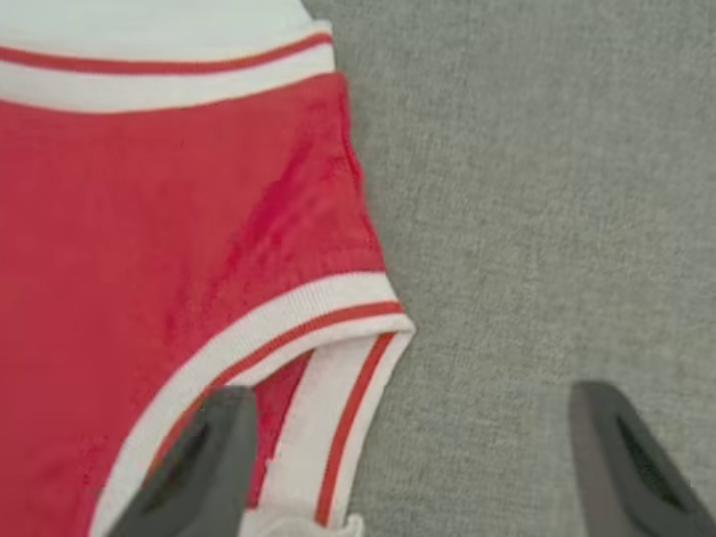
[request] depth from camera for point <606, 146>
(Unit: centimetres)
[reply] 23.6
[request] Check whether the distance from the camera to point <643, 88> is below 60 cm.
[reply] Yep
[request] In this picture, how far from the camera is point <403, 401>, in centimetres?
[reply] 21.0
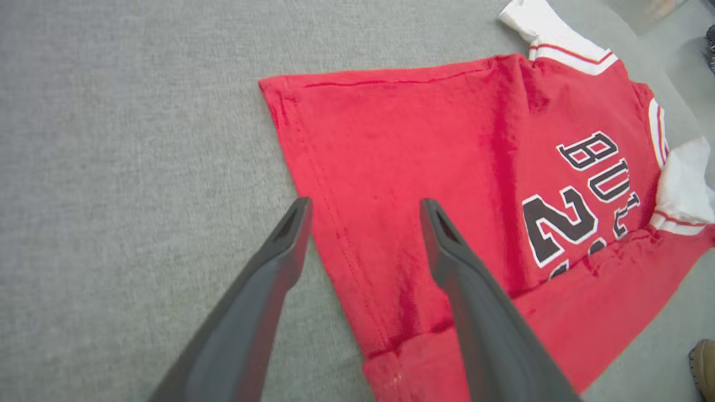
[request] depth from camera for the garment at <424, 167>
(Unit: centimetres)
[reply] 17.9
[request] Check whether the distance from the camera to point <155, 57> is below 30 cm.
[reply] Yep
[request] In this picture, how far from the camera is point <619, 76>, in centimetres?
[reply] 28.9
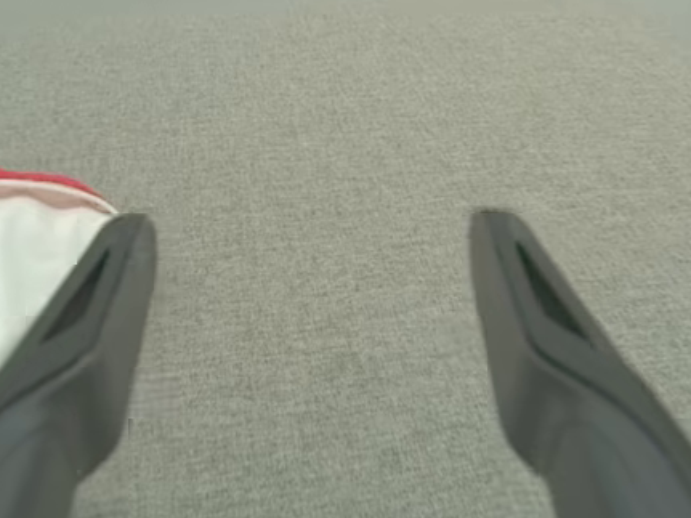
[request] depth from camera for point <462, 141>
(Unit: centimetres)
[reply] 33.7
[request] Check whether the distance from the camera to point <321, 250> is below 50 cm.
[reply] Yep
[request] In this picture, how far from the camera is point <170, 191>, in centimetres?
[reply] 30.3
